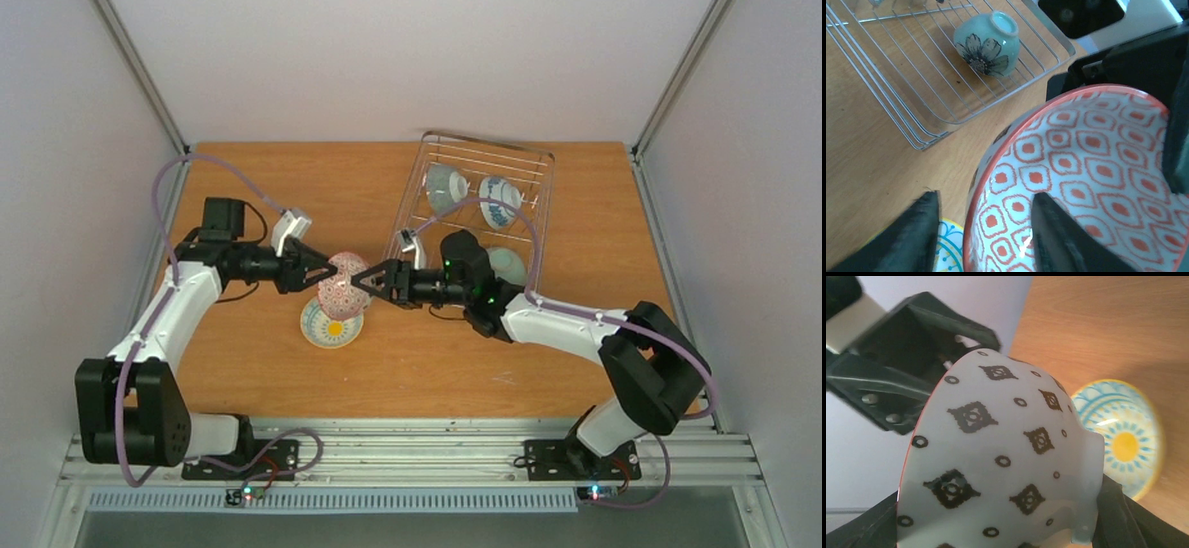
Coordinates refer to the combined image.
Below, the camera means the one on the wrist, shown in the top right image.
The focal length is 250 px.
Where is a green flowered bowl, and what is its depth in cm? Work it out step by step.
Position in the image: (986, 44)
Edge pixels: (954, 44), (1020, 44)
Span in pixels = 1020 - 954 = 66 px
Physical span ≈ 10.5 cm
Depth = focal length * physical span / span in pixels = 250 * 10.5 / 66 = 39.8 cm
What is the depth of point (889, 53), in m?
0.360
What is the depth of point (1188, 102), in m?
0.108
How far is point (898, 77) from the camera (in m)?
0.347
